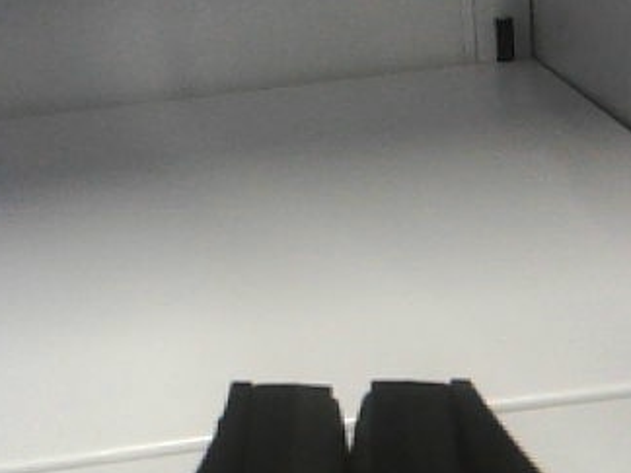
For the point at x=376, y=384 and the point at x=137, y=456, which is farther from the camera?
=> The point at x=137, y=456.
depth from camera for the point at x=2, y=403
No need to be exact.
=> 10 inches.
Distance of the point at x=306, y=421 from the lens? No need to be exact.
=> 4 inches.
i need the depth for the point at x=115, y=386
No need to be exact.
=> 10 inches.
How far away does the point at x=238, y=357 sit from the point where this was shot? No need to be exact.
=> 10 inches.
